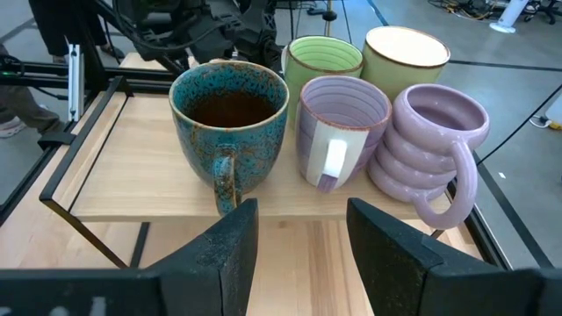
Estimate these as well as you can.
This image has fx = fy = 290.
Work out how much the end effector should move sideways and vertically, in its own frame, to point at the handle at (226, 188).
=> 4.8 centimeters left / 3.2 centimeters down
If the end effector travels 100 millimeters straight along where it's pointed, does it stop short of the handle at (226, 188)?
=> No
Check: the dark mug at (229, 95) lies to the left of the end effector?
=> Yes
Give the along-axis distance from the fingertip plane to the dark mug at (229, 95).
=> 18.5 centimeters
